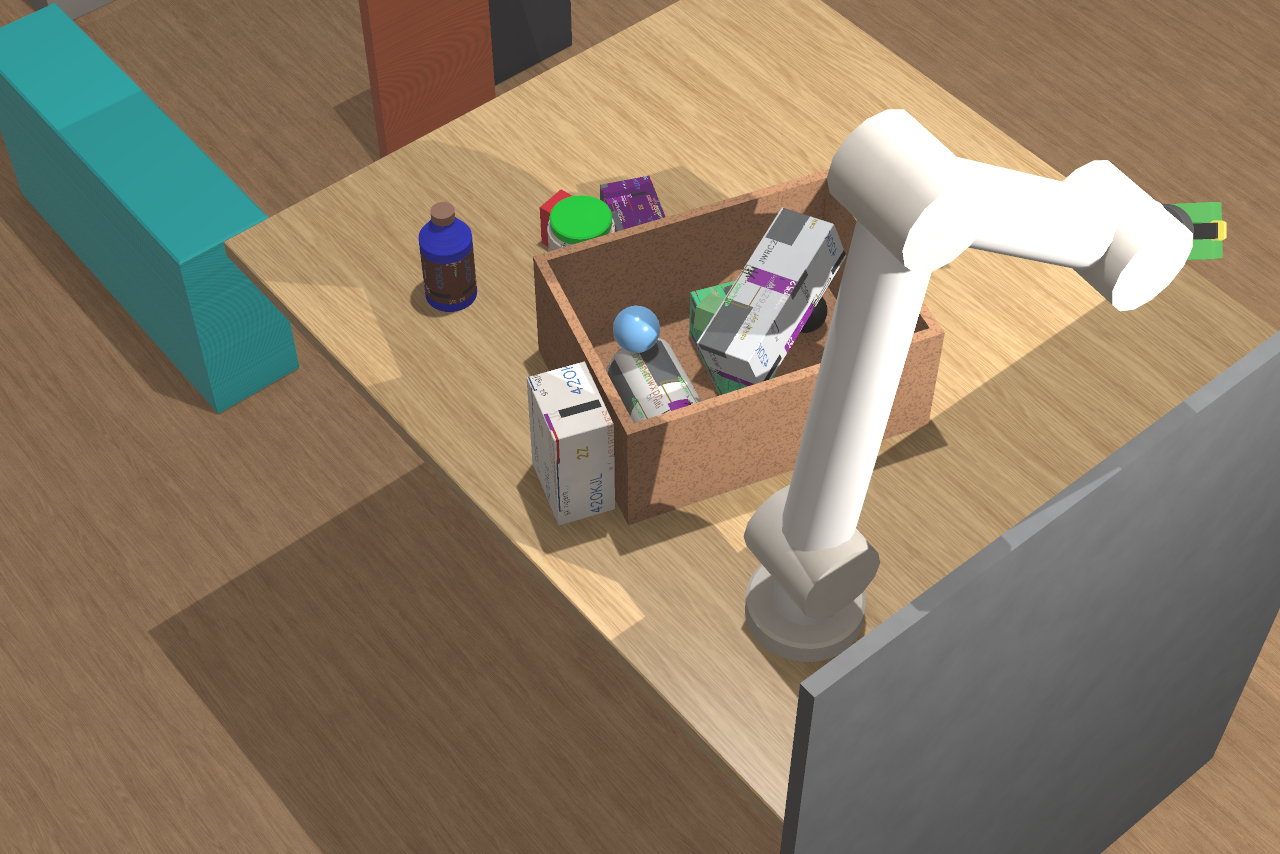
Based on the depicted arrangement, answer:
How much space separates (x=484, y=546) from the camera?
3422 mm

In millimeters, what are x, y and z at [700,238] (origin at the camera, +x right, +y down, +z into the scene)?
(75, -235, 2445)

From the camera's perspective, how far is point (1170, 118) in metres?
4.121

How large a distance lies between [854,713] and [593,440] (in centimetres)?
47.8

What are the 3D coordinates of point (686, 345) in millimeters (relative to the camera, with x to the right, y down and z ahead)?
(59, -104, 2501)

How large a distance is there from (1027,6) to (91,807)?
2.625m

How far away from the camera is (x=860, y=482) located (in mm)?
2022

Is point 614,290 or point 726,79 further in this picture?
point 726,79

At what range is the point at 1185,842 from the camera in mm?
3063

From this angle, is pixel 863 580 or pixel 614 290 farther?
pixel 614 290

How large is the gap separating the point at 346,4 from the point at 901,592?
2562 millimetres

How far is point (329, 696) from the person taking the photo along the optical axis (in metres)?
3.230

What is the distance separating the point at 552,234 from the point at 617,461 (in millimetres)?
354

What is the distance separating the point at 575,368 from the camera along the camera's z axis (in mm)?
2267

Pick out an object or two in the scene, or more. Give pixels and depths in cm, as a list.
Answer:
- ball [636, 329]: 233.5 cm
- box [772, 298]: 229.0 cm

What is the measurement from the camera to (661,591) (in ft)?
7.430

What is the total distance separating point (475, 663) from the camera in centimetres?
327.0

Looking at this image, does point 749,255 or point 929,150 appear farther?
point 749,255
